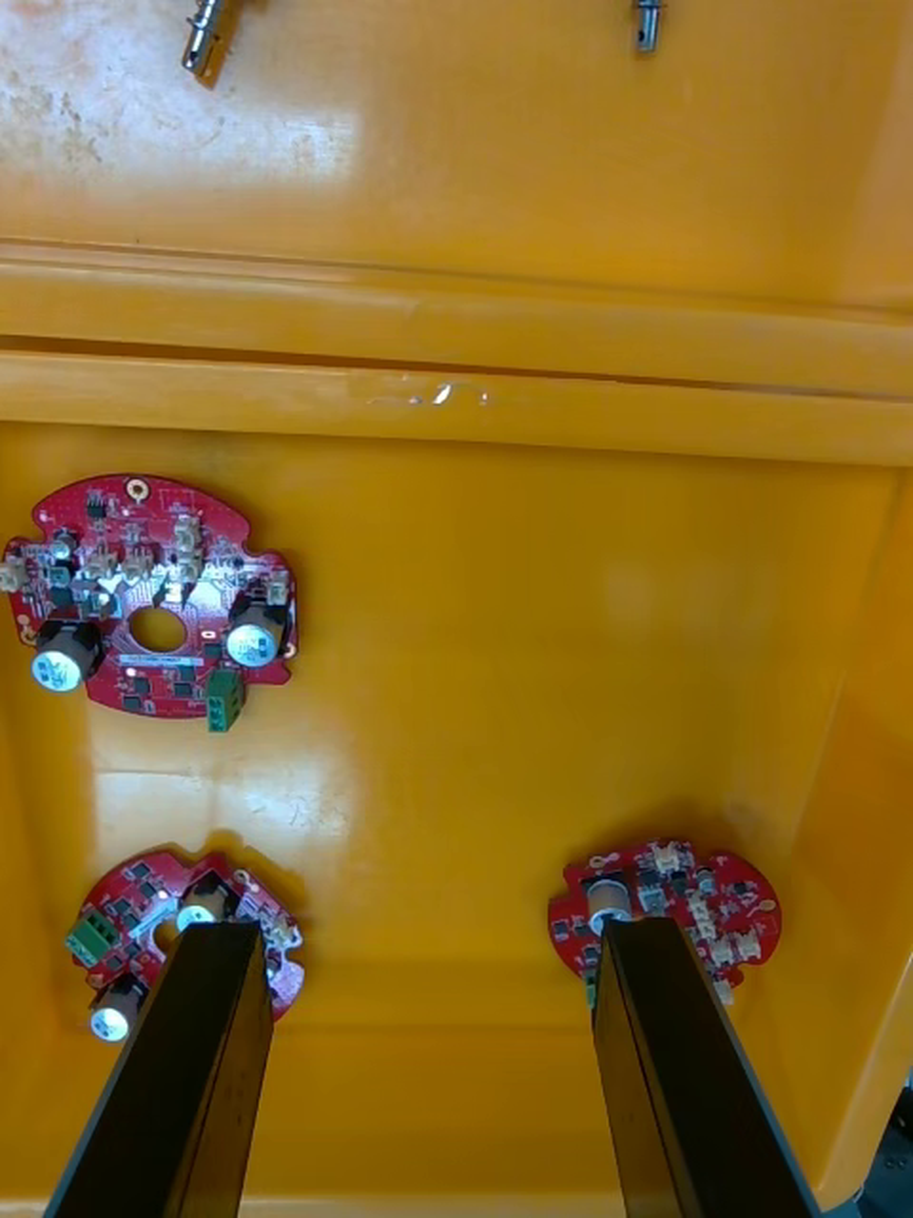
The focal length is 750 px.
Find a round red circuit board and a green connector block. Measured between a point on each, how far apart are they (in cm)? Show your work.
Round red circuit board: pixel (124, 916), depth ≈ 29.1 cm
Green connector block: pixel (223, 691), depth ≈ 24.4 cm
Difference in the image plane ≈ 10.8 cm
Depth difference = 29.1 - 24.4 = 4.7 cm
Straight-line distance = sqrt(difference in the image plane^2 + depth difference^2) = sqrt(10.8^2 + 4.7^2) = 11.8 cm
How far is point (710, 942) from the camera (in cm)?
29.2
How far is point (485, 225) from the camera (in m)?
0.21
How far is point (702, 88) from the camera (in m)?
0.20
